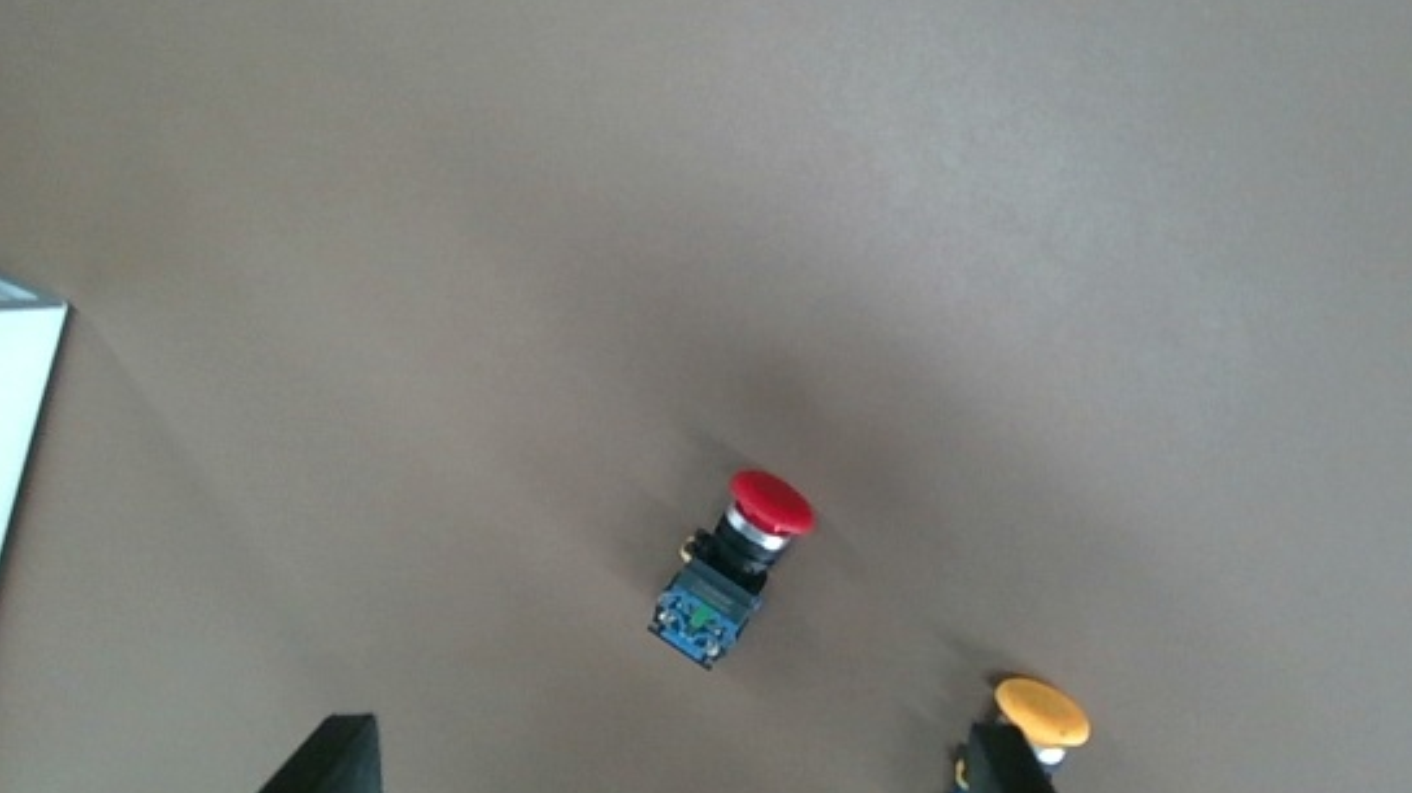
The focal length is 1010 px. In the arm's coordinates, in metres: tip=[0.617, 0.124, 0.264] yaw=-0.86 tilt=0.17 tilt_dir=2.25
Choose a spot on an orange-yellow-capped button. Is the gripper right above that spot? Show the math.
Orange-yellow-capped button: pixel (1050, 721)
Spot straight below the gripper: (823, 454)
Gap right in the image: about 0.093 m
Gap up in the image: about -0.101 m
Image right, in the arm's axes = (cos(yaw), sin(yaw)) = (cos(-0.86), sin(-0.86)) = (0.652, -0.758)
Image up, in the arm's axes = (-sin(yaw), cos(yaw)) = (0.758, 0.652)
Move = gap right * image right + gap up * image up = 0.093 * (0.652, -0.758) + (-0.101) * (0.758, 0.652) = (-0.016, -0.136) m
New position = tip + move = (0.617, 0.124) + (-0.016, -0.136) = (0.601, -0.012) m
Length of the move = sqrt((-0.016)^2 + (-0.136)^2) = 0.137 m
Lined up (within 0.02 m)? 0.137 >= 0.02, so no
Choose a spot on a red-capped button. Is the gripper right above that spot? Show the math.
Red-capped button: pixel (762, 496)
Spot straight below the gripper: (823, 454)
Gap right in the image: about -0.024 m
Gap up in the image: about -0.014 m
Image right, in the arm's axes = (cos(yaw), sin(yaw)) = (cos(-0.86), sin(-0.86)) = (0.652, -0.758)
Image up, in the arm's axes = (-sin(yaw), cos(yaw)) = (0.758, 0.652)
Move = gap right * image right + gap up * image up = -0.024 * (0.652, -0.758) + (-0.014) * (0.758, 0.652) = (-0.026, 0.009) m
New position = tip + move = (0.617, 0.124) + (-0.026, 0.009) = (0.591, 0.133) m
Length of the move = sqrt((-0.026)^2 + 0.009^2) = 0.028 m
Lined up (within 0.02 m)? 0.028 >= 0.02, so no
